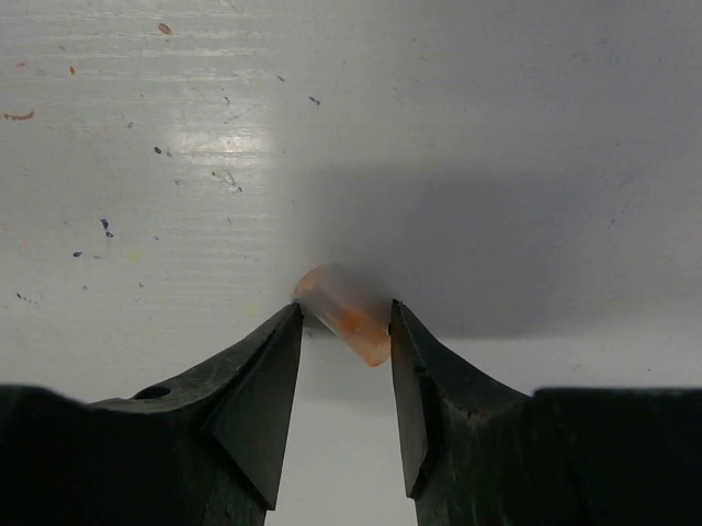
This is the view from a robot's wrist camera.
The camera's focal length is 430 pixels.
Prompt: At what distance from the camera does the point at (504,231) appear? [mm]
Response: 132

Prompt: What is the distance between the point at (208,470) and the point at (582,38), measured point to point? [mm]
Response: 123

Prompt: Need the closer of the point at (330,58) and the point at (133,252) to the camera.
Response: point at (330,58)

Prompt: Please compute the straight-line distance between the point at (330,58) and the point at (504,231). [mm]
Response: 71

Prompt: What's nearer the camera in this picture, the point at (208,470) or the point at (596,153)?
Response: point at (208,470)

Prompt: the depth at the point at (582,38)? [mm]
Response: 105

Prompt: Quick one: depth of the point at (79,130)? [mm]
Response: 118

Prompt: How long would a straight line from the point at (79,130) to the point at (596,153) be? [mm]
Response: 144

